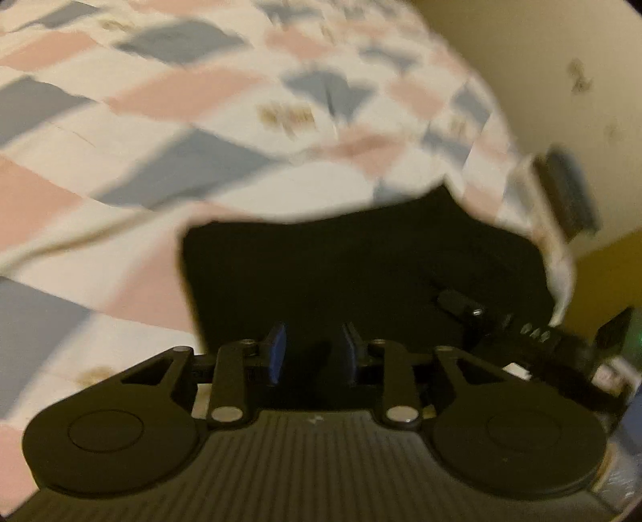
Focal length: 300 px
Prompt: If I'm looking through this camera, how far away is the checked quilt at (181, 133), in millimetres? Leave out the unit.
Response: 270

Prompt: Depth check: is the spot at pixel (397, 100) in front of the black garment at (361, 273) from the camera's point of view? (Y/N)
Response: N

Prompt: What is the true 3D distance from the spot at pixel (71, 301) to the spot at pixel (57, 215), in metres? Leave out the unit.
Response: 0.079

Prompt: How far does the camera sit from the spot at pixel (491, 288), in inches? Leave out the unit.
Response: 14.1

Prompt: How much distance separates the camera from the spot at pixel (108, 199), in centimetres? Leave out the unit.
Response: 21.7

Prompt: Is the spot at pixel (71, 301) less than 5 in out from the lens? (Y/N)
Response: N

